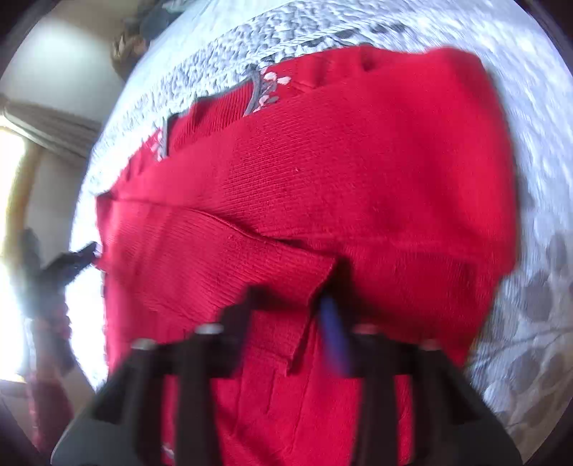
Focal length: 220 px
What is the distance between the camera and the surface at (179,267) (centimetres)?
15.7 cm, roughly.
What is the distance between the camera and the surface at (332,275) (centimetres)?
10.8 cm, roughly.
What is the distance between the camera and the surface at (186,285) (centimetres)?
15.1 cm, roughly.
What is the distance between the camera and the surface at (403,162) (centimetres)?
9.6 cm, roughly.
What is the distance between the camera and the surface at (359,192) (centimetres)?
10.6 cm, roughly.
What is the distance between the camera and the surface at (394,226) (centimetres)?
9.8 cm, roughly.
